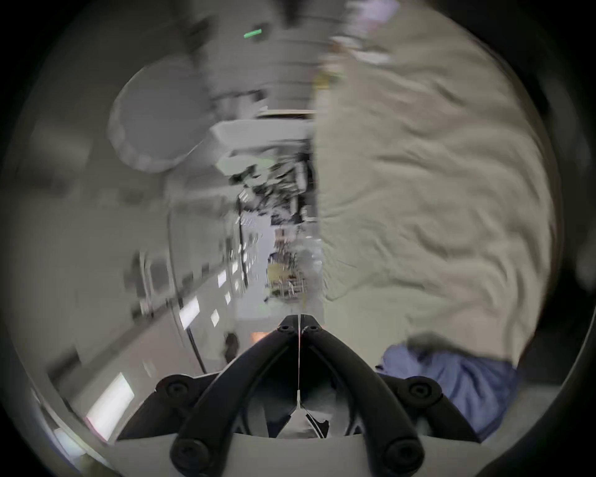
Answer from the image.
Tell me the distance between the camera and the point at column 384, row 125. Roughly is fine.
approximately 0.34 m
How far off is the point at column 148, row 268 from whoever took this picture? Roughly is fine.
approximately 2.50 m
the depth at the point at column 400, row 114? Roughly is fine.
approximately 0.28 m
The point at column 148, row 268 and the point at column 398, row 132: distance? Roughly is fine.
approximately 3.81 m
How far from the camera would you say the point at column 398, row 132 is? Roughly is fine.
approximately 0.30 m
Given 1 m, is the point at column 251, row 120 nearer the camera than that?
no
